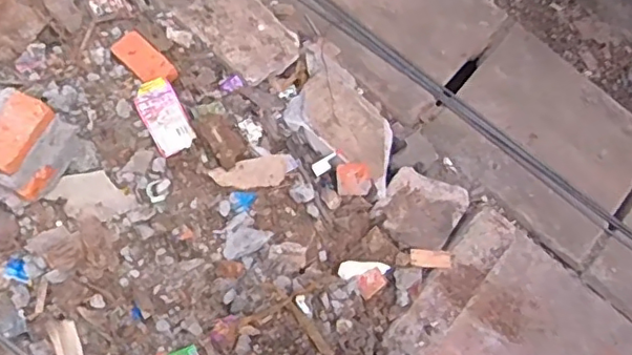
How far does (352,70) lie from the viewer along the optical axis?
184.0cm

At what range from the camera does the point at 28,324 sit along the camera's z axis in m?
1.412

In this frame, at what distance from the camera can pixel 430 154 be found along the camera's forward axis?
5.630ft

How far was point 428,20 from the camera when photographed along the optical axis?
1.911 metres

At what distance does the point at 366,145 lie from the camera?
163.4cm

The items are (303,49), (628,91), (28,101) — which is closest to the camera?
(28,101)

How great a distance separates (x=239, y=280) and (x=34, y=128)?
1.828 feet

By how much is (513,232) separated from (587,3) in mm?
921

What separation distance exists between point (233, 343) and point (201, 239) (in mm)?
260

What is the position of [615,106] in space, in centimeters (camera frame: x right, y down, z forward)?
(94.4, -22.3, 191.7)

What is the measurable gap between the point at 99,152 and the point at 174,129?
0.606 ft

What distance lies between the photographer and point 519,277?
1.543 metres

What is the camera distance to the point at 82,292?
4.550 ft

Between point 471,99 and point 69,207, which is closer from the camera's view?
point 69,207

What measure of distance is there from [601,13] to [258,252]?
1.413 meters

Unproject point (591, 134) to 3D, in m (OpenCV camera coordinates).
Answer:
(0.847, -0.131, 1.871)

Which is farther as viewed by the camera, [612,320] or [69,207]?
[612,320]

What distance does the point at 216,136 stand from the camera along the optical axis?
4.803 feet

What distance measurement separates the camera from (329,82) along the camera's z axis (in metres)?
1.670

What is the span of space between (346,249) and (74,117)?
73.0 centimetres

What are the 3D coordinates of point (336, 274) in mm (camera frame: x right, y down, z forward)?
(49, 235, 1471)

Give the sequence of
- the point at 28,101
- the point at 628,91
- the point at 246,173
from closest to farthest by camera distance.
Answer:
the point at 28,101, the point at 246,173, the point at 628,91

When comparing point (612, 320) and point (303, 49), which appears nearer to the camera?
point (612, 320)
